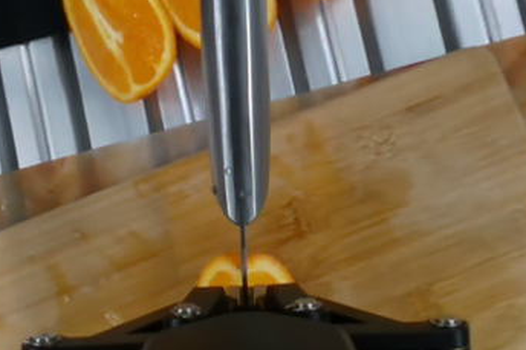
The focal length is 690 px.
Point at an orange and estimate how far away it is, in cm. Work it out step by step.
Position in the image: (118, 19)
Edges: (79, 45), (161, 4)
Apparent span = √((161 − 79)² + (45 − 4)²) = 92 px
Physical span ≈ 4.7 cm
Depth = focal length × physical span / apparent span = 690 × 4.7 / 92 = 35.2 cm
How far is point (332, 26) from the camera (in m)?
0.36
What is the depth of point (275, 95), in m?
0.36
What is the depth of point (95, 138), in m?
0.37
